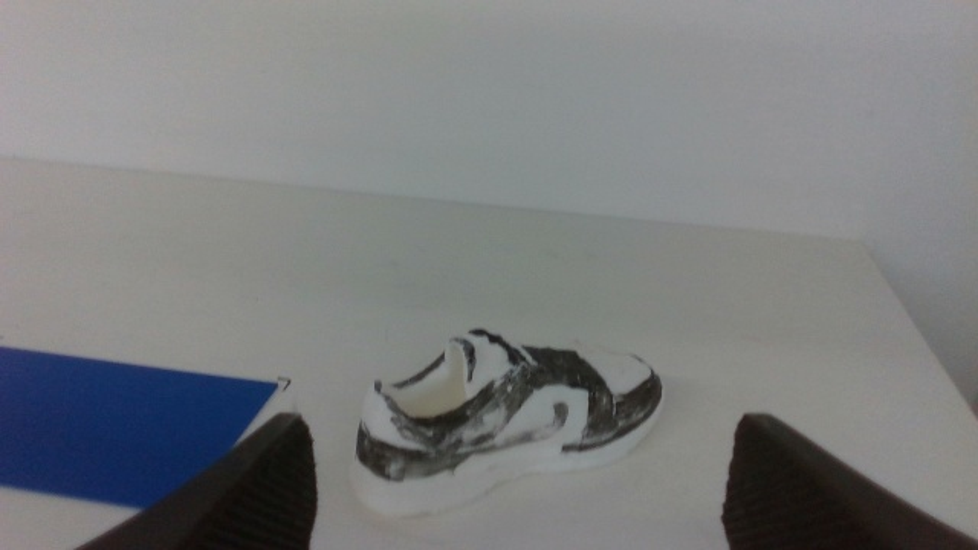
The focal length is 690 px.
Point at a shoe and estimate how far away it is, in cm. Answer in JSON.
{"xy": [511, 410], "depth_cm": 33.3}
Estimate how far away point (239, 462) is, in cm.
9.4
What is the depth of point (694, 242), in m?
0.61
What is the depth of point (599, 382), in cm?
35.8
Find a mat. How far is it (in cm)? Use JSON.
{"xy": [123, 428], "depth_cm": 36.5}
